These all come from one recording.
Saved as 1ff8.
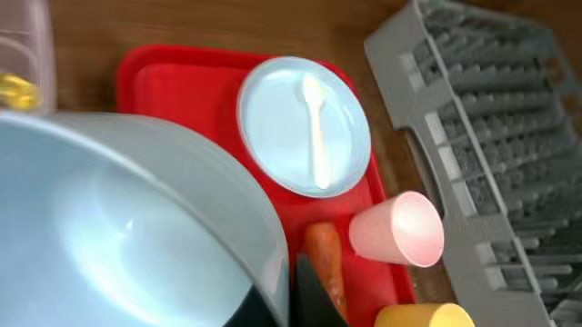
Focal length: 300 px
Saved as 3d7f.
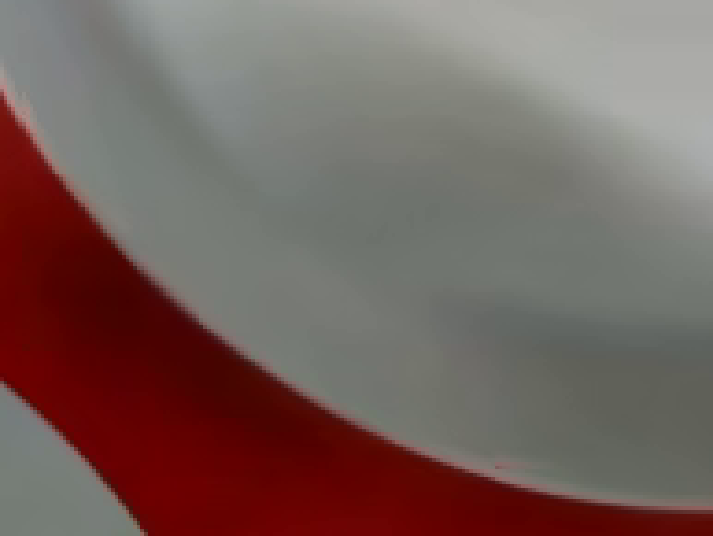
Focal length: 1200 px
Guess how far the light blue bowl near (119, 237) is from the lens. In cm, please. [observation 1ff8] 13.1 cm
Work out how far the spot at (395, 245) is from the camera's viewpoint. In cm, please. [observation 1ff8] 28.8 cm
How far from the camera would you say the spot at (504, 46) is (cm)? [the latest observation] 14.9 cm
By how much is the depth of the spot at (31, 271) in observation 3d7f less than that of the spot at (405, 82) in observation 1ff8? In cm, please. 28.8 cm
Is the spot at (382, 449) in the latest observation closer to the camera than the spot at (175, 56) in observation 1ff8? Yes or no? Yes
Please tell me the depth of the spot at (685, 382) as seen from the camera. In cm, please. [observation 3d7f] 14.8 cm
